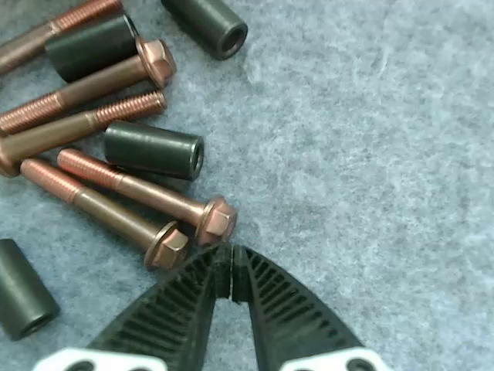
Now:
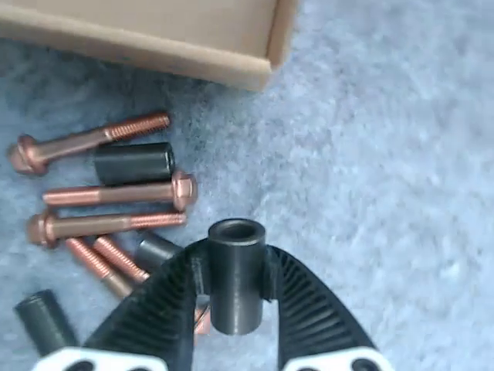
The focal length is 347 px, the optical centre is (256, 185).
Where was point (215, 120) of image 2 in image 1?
out of view
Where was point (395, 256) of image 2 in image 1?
[448, 70]
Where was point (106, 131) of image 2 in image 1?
[51, 23]
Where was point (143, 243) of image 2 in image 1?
[109, 130]
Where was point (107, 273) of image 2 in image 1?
[77, 190]
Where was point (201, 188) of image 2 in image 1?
[174, 64]
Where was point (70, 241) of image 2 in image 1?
[29, 163]
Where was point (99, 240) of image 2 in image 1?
[63, 153]
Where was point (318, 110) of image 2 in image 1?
out of view
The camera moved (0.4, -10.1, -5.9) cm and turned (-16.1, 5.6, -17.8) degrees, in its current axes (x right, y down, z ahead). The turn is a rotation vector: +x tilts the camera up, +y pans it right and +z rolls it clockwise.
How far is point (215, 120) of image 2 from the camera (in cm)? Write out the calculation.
In image 1: out of view, so can't triangulate
Estimated depth ≈ 17.7 cm
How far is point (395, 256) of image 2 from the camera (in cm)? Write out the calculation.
In image 1: (448, 70)
Lens distortion: small
Corrected for the turn = (448, 70) rotated by (16.1, -5.6, 17.8) degrees = (467, 27)
Parallax in y = 27 − 256 = -229 px
Pixels from centre = 27 − 185 = -158 px
Depth = (focal length × move down − pixels from centre × move ahead) / parallax = (347 × (-10.1) − (-158) × (-5.9)) / (-229) = (-3504.7 − 932.2) / (-229) = -4436.9 / (-229) = 19.4 cm
